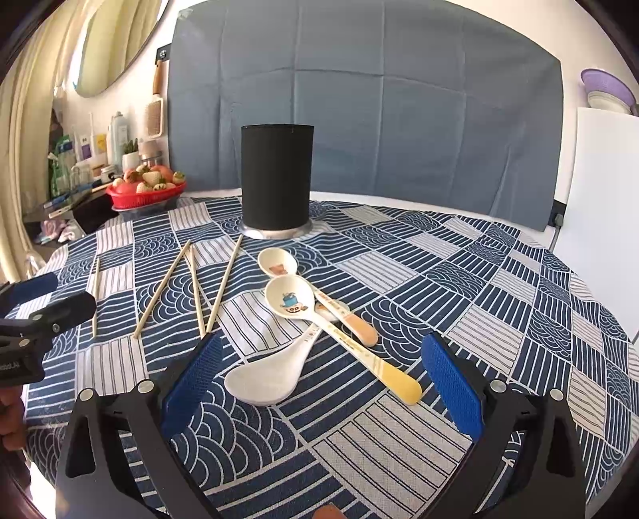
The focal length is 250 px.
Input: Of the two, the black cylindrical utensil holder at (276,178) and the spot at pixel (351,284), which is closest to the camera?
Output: the spot at pixel (351,284)
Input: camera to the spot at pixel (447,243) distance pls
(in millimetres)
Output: around 378 millimetres
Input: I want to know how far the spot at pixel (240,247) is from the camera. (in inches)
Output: around 12.5 inches
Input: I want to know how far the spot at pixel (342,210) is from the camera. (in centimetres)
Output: around 47.4 centimetres
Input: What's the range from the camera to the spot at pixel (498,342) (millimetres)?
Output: around 180 millimetres
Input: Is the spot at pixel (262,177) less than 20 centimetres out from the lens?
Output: no
